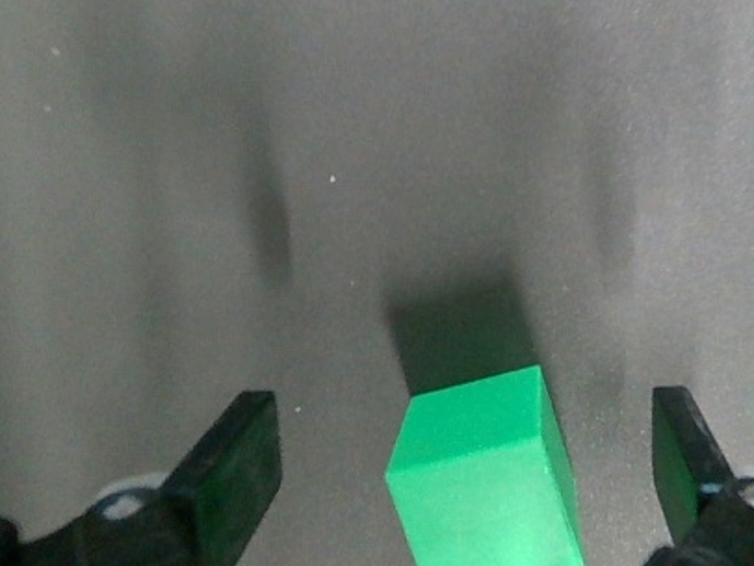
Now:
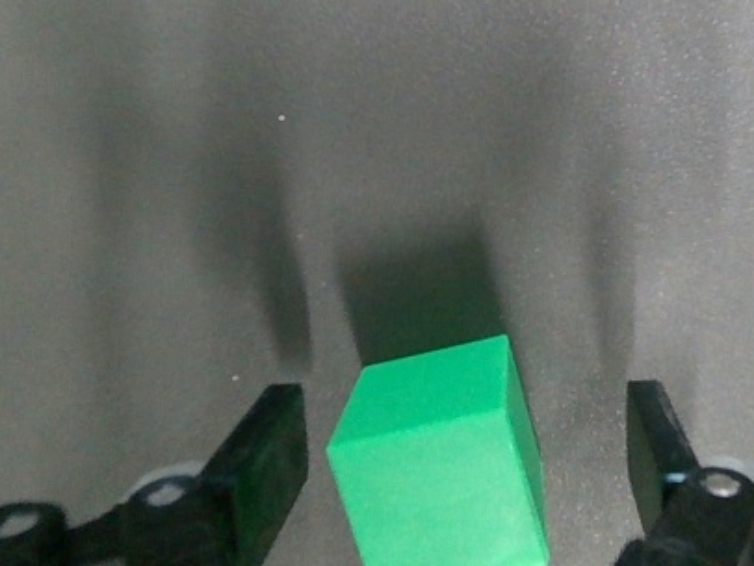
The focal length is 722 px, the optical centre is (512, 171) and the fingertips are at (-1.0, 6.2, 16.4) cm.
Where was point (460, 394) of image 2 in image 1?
[500, 423]
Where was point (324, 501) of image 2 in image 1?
[380, 519]
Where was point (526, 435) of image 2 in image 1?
[560, 457]
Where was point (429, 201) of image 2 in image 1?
[458, 228]
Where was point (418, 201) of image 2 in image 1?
[449, 229]
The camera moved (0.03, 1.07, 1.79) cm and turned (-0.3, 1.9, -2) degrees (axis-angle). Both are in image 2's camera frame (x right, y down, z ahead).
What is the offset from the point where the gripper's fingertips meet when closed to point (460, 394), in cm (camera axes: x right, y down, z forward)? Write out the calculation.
Match in image 1: (500, 423)
Lens distortion: small, but the shift is too small to rely on once the turn is undone
Depth ≈ 14.0 cm
Right of the camera = (x - centre x) · depth / focal length = (460 - 512) · 14.0 / 722 = -1.0 cm
Down from the camera = (y - centre y) · depth / focal length = (394 - 171) · 14.0 / 722 = 4.3 cm
From the fingertips = (right, down, depth) - fingertips = (-1.0, 4.3, 14.0) - (-1.0, 6.2, 16.4) = (0.0, -1.9, -2.4) cm
Between the fingers? no
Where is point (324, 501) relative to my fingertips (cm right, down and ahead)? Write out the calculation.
Match in image 1: (380, 519)
Lens distortion: small
Without the rotation = (380, 519) rotated by (0.3, -1.9, 2) degrees = (343, 511)
Disparity in x = 343 - 324 = 19 px
Pixels from centre = 343 - 512 = -169 px
Depth = (focal length · move right - pixels from centre · move ahead) / disparity = (722 · 0.03 - (-169) · 1.79) / 19 = (21.66 - (-302.51)) / 19 = 324.17 / 19 = 17.1 cm
Right of the camera = (x - centre x) · depth / focal length = (324 - 512) · 17.1 / 722 = -4.5 cm
Down from the camera = (y - centre y) · depth / focal length = (501 - 171) · 17.1 / 722 = 7.8 cm
From the fingertips = (right, down, depth) - fingertips = (-4.5, 7.8, 17.1) - (-1.0, 6.2, 16.4) = (-3.5, 1.6, 0.7) cm
Between the fingers? maybe
